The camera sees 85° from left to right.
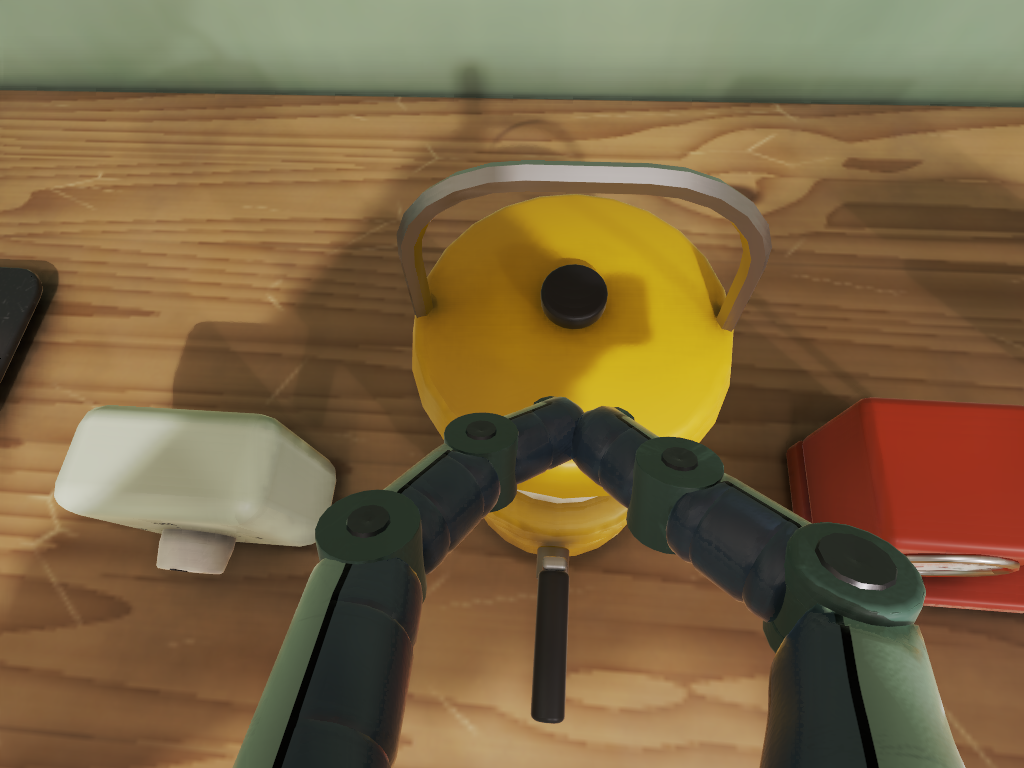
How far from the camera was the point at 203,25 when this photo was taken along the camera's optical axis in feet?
1.344

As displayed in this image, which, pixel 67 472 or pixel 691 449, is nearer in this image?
pixel 691 449

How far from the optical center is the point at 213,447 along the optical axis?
23.7 cm

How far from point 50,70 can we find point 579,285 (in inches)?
21.64

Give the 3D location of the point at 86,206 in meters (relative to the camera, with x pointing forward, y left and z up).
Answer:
(0.416, 0.317, 0.132)

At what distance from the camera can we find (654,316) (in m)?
0.154

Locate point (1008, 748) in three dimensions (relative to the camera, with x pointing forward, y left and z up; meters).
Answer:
(0.261, -0.232, -0.170)

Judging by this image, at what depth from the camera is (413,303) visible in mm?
157

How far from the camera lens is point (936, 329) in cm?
34.6

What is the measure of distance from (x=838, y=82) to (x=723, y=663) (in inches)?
16.13

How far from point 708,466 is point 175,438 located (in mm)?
239

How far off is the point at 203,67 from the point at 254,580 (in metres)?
0.397

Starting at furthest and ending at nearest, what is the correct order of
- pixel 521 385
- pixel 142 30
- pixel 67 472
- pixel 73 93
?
1. pixel 73 93
2. pixel 142 30
3. pixel 67 472
4. pixel 521 385

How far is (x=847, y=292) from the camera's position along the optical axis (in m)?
0.359

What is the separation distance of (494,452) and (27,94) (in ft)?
2.021

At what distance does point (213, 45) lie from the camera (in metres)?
0.424

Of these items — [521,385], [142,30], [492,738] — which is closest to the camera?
[521,385]

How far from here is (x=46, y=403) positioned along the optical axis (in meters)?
0.354

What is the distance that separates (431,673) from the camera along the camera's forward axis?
284mm

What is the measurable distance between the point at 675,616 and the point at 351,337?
0.253 meters

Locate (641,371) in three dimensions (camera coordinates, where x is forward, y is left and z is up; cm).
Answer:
(14.9, -3.4, 0.3)
